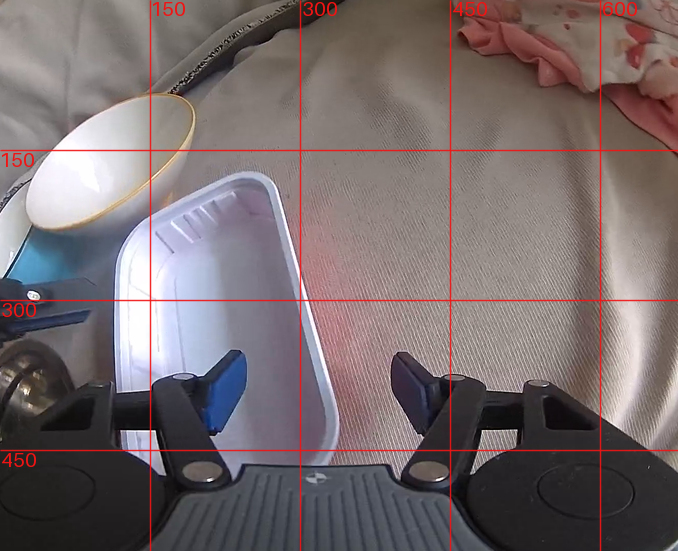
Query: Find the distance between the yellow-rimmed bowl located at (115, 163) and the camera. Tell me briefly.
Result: Close to 28.5 centimeters.
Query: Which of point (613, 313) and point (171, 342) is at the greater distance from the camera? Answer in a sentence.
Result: Point (171, 342) is more distant.
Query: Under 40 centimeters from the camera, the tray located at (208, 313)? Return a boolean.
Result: true
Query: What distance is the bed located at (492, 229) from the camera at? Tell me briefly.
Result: About 19.3 centimeters from the camera.
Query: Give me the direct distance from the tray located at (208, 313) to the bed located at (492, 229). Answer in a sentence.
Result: It comes to 16.8 centimeters.
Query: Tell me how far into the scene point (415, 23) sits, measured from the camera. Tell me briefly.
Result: Around 30.7 centimeters.
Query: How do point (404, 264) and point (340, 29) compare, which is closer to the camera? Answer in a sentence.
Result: It looks like point (404, 264) is nearer.
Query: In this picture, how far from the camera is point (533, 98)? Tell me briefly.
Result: Close to 22.6 centimeters.
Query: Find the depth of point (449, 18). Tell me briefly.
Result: About 29.8 centimeters.
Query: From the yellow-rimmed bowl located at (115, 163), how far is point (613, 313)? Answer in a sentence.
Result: I get 37.3 centimeters.
